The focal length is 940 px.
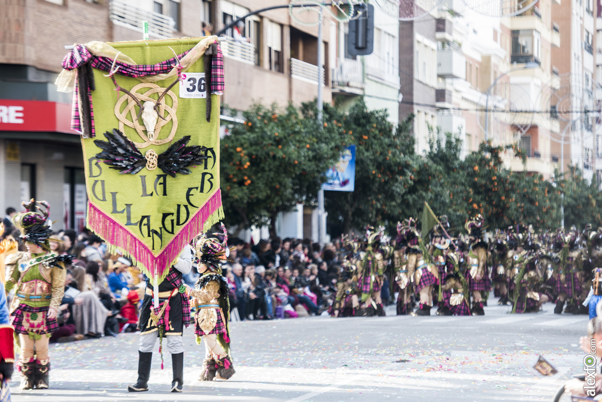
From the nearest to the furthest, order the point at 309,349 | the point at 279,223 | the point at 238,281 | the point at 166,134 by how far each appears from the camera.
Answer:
the point at 166,134, the point at 309,349, the point at 238,281, the point at 279,223

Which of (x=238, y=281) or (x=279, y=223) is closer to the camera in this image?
(x=238, y=281)

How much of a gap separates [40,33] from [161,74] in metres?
11.0

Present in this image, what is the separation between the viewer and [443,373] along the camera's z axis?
1068cm

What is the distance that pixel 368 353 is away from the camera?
40.9 feet

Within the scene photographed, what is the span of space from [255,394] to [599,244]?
12.2 metres

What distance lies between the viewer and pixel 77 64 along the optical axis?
30.1ft

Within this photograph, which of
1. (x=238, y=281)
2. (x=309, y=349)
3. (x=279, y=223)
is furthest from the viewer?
(x=279, y=223)

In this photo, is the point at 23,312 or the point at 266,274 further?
the point at 266,274

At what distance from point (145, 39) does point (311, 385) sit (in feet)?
12.9

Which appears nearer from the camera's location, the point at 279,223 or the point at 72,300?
the point at 72,300

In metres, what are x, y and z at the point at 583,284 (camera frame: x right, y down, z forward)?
(5.79, 1.71, 19.23)

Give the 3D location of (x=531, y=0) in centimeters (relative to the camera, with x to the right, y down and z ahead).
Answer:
(378, -329, 1534)

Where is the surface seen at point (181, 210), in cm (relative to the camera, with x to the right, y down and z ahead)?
(-120, 9, 943)

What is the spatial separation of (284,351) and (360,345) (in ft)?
4.13

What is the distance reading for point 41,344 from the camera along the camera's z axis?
961cm

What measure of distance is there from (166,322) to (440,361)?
386 cm

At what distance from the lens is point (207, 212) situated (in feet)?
30.9

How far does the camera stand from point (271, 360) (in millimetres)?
11828

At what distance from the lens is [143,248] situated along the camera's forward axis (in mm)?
9305

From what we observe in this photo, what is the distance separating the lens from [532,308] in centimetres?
1969

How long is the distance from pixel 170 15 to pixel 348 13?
9.11 meters

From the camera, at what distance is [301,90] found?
32250 mm
